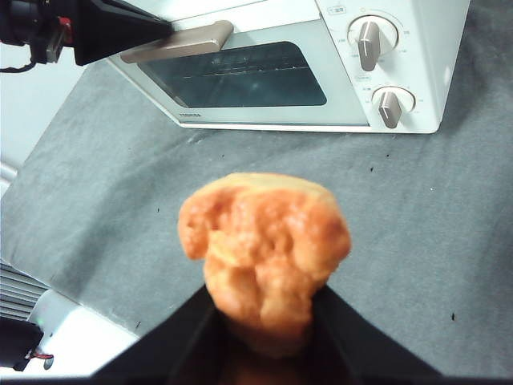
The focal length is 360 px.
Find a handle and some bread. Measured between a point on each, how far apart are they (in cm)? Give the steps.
Handle: pixel (180, 42), depth ≈ 32.8 cm
Bread: pixel (264, 249), depth ≈ 8.7 cm
Gap in the image plane ≈ 16.7 cm
Depth gap = 32.8 − 8.7 = 24.1 cm
Distance = √(gap in the image plane² + depth gap²) = √(16.7² + 24.1²) = 29.3 cm
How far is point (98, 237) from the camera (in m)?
0.562
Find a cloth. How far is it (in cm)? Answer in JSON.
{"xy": [417, 208], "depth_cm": 34.8}
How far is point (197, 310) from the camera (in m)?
0.091
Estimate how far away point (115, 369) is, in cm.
6.8
